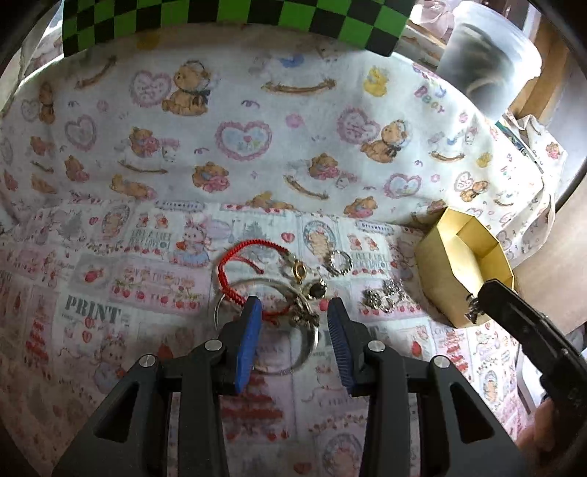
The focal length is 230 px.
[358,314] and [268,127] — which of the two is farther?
[358,314]

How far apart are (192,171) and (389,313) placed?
0.186 m

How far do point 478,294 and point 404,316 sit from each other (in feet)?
0.239

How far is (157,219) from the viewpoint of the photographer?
6.07 inches

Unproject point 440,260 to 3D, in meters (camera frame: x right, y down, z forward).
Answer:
(0.126, 0.013, 0.162)

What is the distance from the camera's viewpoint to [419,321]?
0.160 meters

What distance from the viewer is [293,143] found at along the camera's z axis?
140 millimetres

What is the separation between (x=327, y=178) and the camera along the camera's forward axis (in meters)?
0.167

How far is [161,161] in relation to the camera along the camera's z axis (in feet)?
0.447

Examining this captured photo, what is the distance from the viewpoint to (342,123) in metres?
0.126

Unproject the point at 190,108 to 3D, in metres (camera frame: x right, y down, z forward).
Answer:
(-0.061, -0.082, 0.108)

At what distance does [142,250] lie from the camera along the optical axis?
0.451 ft

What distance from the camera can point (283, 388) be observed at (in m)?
0.115

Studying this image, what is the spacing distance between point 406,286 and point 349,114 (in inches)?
5.79

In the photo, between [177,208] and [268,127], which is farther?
[177,208]

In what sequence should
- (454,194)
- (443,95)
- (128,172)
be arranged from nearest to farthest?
(443,95) < (128,172) < (454,194)

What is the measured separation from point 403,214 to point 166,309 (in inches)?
8.71

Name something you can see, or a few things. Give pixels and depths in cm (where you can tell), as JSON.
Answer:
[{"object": "red cord", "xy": [222, 275]}, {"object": "large silver ring", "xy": [305, 352]}, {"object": "gold clasp", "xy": [300, 270], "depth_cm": 16.3}, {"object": "cloth", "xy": [154, 308], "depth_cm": 11.9}, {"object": "small ring", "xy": [340, 262]}, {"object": "chain", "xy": [473, 312]}]
